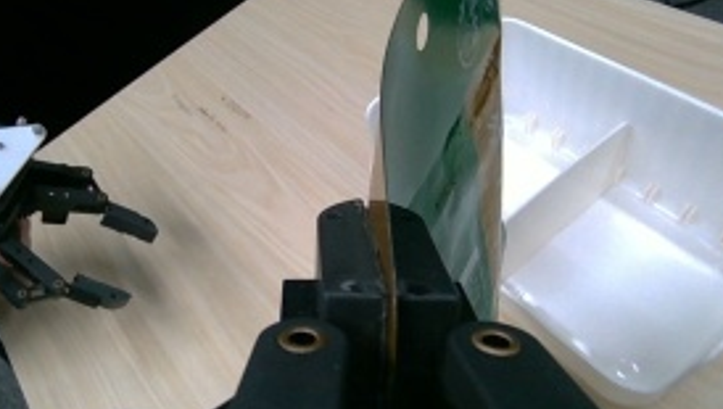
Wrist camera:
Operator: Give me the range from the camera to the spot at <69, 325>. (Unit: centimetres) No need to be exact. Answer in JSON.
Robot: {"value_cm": 45}
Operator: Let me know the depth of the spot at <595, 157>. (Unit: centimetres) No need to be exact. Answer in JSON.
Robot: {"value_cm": 37}
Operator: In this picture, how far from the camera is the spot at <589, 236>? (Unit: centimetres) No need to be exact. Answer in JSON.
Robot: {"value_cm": 40}
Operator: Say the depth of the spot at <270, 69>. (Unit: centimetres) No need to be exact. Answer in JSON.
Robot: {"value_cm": 58}
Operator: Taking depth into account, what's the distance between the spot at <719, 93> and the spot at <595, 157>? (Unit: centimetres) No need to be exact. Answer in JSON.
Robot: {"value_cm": 15}
